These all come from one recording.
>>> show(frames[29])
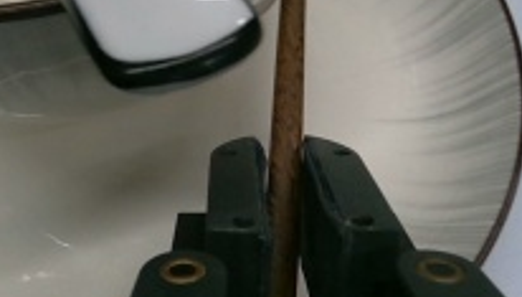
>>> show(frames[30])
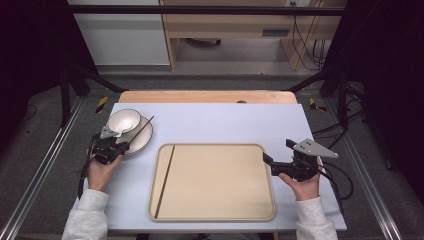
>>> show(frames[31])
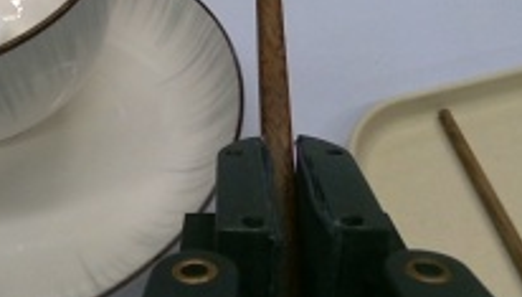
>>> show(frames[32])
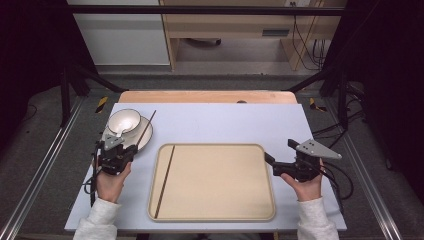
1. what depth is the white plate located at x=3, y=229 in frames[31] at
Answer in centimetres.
18.8 centimeters
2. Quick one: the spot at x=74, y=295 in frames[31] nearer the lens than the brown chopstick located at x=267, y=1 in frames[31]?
no
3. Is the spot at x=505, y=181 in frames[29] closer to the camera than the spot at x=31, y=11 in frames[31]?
yes
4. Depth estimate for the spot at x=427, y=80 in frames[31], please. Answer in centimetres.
25.2 centimeters
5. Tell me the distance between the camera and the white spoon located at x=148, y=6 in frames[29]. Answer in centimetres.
5.8 centimeters
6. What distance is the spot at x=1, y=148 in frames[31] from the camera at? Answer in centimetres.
20.6 centimeters
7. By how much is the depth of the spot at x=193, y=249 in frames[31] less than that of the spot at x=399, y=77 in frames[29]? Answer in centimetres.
7.6 centimeters
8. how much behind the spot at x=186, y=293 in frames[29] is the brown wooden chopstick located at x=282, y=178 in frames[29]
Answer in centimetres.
3.0 centimeters
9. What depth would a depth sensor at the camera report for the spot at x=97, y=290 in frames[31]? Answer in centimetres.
16.4 centimeters
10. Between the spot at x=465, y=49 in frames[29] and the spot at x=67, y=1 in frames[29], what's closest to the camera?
the spot at x=67, y=1 in frames[29]
